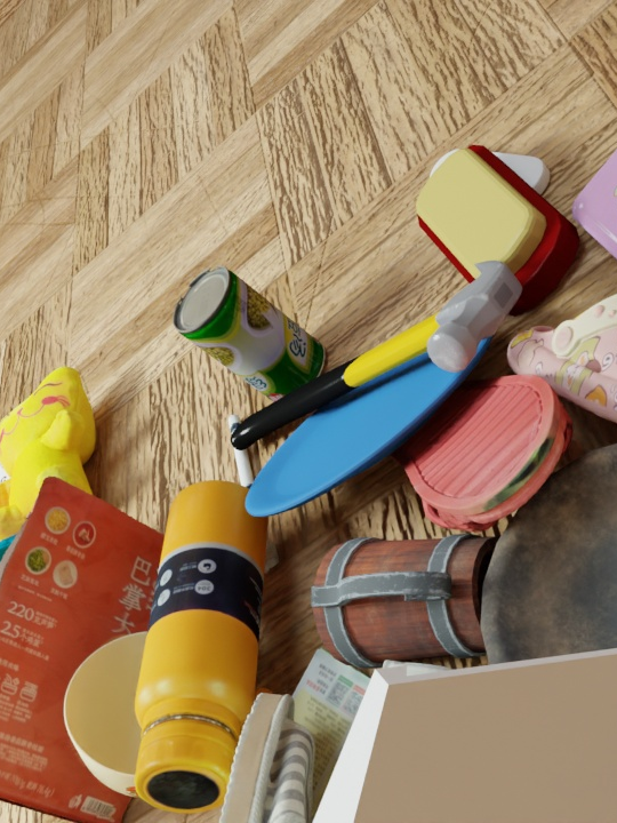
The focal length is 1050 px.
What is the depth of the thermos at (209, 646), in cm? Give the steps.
Opposite edges: (234, 483), (173, 812)
Physical size across the line of sight: about 22.7 cm
Size in the image = sqrt((234 - 173)^2 + (812 - 483)^2) = 335 px
Distance from the camera = focal length * physical size / size in the image = 1050 * 22.7 / 335 = 71.1 cm
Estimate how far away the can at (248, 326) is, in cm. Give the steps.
Opposite edges: (189, 284), (310, 380)
Physical size across the line of sight: about 13.0 cm
Size in the image = sqrt((310 - 189)^2 + (380 - 284)^2) = 154 px
Distance from the camera = focal length * physical size / size in the image = 1050 * 13.0 / 154 = 88.6 cm
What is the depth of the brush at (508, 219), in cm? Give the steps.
Opposite edges: (435, 167), (558, 287)
Physical size across the line of sight: about 13.2 cm
Size in the image = sqrt((558 - 435)^2 + (287 - 167)^2) = 172 px
Distance from the camera = focal length * physical size / size in the image = 1050 * 13.2 / 172 = 80.6 cm
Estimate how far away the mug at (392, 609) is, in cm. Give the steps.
Opposite edges: (310, 601), (481, 601)
Physical size across the line of sight: about 10.2 cm
Size in the image = 481 - 310 = 171 px
Distance from the camera = focal length * physical size / size in the image = 1050 * 10.2 / 171 = 62.6 cm
